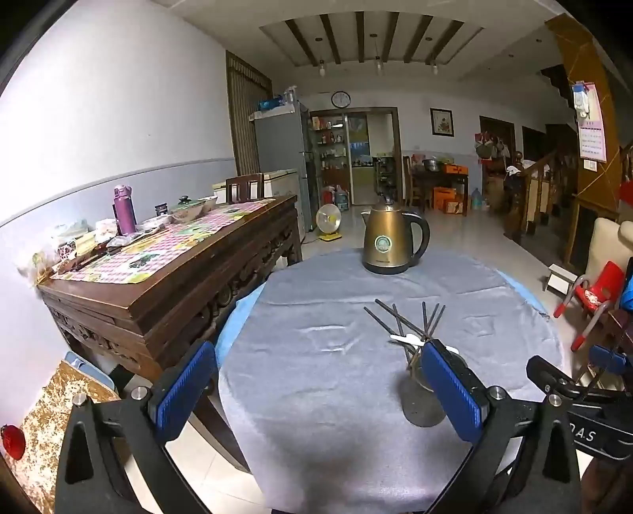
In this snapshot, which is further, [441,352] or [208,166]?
[208,166]

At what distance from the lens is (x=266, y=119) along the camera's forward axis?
2.673 m

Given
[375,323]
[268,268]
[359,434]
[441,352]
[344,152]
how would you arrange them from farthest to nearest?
[344,152] > [268,268] > [375,323] > [359,434] > [441,352]

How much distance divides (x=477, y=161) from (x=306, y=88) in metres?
3.696

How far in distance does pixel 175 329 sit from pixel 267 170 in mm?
2988

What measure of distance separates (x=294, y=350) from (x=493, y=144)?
5494 mm

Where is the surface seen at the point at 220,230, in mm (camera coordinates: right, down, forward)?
(-264, -114, 634)

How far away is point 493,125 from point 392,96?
7.399 feet

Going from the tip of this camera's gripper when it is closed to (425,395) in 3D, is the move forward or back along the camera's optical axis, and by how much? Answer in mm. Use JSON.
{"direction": "forward", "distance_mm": 131}

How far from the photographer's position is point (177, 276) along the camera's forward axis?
1.348 ft

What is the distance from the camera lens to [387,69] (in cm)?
326.0

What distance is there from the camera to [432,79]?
10.396ft

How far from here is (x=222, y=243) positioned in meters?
0.567

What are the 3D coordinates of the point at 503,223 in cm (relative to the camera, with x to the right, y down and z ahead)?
(315.8, -80.2, 312.0)

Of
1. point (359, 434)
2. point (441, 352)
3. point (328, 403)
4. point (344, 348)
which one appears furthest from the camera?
point (344, 348)

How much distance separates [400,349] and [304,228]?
2.704 meters

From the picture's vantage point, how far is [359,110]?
3842 millimetres

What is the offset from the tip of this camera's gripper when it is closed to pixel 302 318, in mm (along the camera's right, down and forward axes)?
(-31, 79, 444)

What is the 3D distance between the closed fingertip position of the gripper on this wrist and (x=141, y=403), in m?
0.095

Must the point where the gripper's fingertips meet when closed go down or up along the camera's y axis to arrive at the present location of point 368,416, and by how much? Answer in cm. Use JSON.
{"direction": "down", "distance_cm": 19.0}

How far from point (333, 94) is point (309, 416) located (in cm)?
501.2

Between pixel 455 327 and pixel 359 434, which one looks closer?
pixel 359 434

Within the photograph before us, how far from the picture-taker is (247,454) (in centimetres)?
30.2

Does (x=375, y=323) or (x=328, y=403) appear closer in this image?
(x=328, y=403)

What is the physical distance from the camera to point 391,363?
0.417 m

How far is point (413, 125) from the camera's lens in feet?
12.457

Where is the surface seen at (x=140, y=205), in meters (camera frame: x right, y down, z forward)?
(-1.141, -0.428, 1.231)
